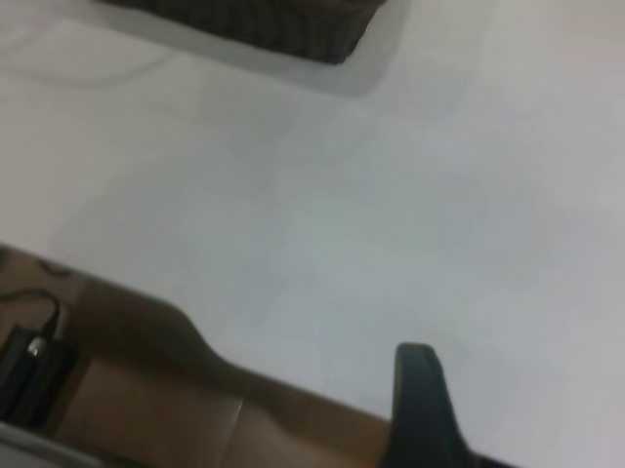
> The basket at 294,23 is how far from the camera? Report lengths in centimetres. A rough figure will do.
42 centimetres.
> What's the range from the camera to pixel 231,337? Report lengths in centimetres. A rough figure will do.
42 centimetres.
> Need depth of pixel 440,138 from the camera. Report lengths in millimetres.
464 millimetres.
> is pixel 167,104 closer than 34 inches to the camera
Yes.
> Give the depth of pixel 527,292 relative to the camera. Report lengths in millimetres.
428 millimetres.
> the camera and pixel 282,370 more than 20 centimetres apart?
Yes.
